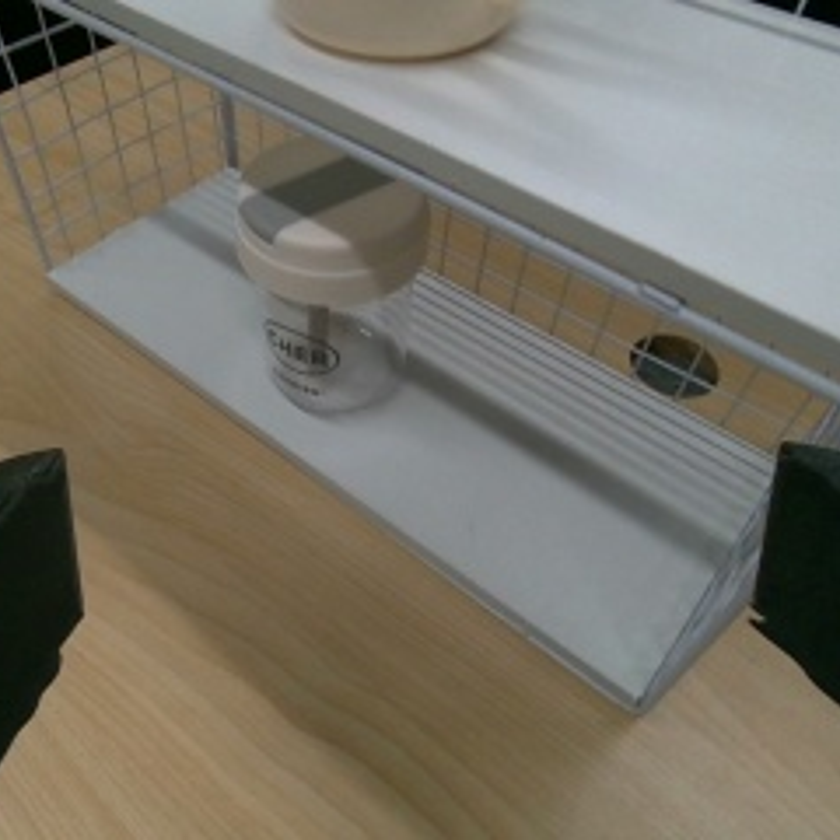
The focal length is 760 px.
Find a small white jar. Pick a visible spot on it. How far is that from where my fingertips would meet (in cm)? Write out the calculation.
Where the fingertips would meet: pixel (412, 463), depth ≈ 11.2 cm
Small white jar: pixel (330, 218), depth ≈ 29.8 cm
Ahead = object depth - fingertip depth = 29.8 - 11.2 = 18.6 cm
Right of the fingertips ≈ -1.7 cm
Down from the fingertips ≈ -8.5 cm
Total distance = √(ahead² + right² + down²) = √(18.6² + (-1.7)² + (-8.5)²) = 20.5 cm
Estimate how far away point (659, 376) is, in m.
0.428
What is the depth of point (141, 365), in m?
0.428
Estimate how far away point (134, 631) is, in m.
0.330
